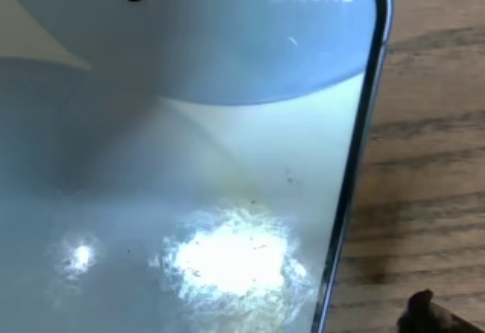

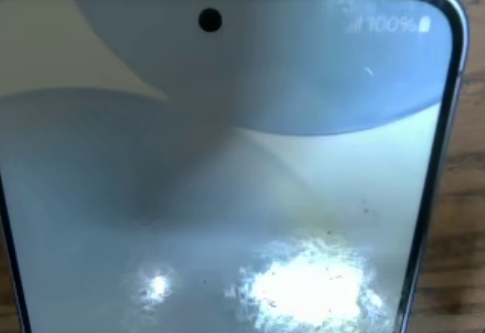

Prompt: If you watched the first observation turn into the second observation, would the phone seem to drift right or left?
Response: right

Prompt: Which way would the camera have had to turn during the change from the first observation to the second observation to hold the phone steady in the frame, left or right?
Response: right

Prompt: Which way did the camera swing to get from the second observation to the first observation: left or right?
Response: right

